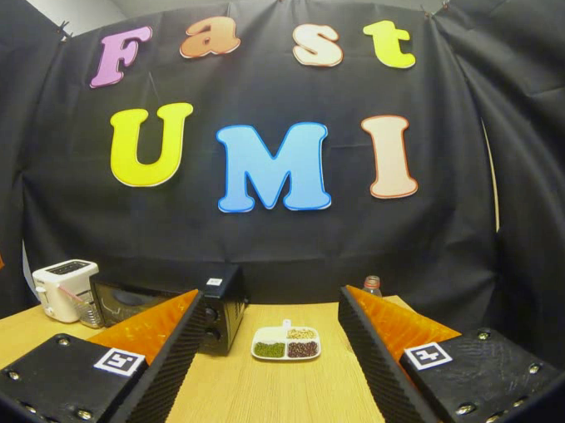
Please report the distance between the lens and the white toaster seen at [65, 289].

Approximately 496 millimetres.

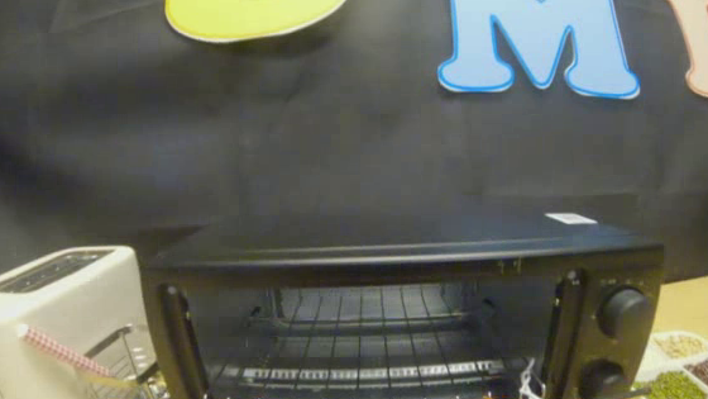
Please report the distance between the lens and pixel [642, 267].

Approximately 201 millimetres.

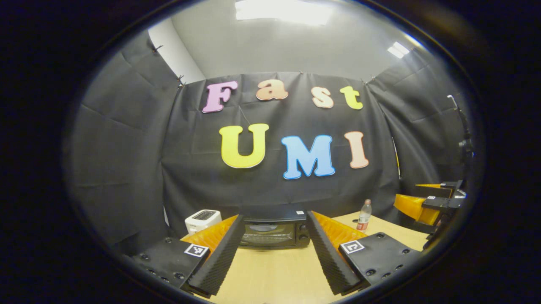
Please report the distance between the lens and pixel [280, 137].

Approximately 926 millimetres.

